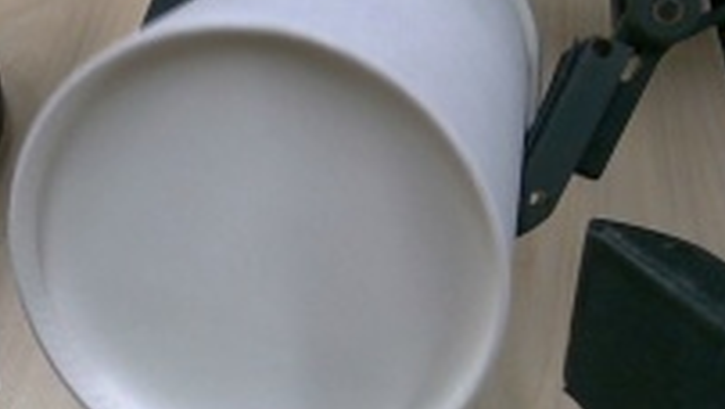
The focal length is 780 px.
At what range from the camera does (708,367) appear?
78 millimetres

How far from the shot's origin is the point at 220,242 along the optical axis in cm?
8.3

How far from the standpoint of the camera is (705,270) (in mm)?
86

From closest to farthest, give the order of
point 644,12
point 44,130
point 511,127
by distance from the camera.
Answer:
point 44,130 < point 511,127 < point 644,12

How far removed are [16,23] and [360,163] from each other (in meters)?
0.225

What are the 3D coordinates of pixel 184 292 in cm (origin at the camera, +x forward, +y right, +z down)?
(8.5, -2.0, 1.0)

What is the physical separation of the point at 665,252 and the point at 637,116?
0.197 meters

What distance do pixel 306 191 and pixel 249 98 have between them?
0.037 ft

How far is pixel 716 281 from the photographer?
0.276 ft

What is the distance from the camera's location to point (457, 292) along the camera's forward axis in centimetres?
8.1

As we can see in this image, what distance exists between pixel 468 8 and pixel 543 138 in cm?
3.6

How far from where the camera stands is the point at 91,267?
8.5 cm

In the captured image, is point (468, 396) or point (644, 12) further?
point (644, 12)

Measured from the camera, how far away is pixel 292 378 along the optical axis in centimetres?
8.8

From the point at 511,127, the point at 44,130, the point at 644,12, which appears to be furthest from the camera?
the point at 644,12

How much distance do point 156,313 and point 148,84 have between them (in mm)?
27

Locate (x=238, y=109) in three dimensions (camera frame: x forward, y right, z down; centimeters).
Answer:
(7.7, -1.2, -1.0)

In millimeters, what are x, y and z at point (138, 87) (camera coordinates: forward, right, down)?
(77, -23, -12)

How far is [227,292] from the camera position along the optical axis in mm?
85

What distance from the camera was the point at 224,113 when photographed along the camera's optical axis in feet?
0.254

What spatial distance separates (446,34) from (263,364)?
0.044 metres
